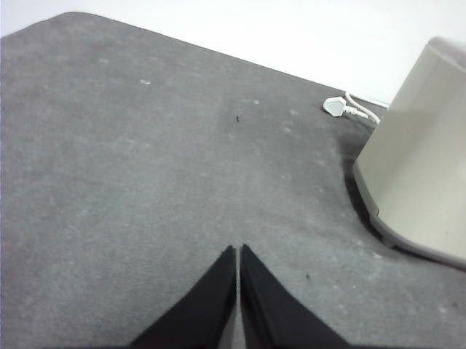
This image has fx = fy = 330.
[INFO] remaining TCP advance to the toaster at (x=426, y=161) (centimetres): 17
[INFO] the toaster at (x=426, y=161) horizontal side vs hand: right
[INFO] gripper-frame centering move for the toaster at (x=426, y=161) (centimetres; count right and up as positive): 16, -2
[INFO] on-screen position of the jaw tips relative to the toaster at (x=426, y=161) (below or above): below
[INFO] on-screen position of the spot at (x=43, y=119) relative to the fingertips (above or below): above
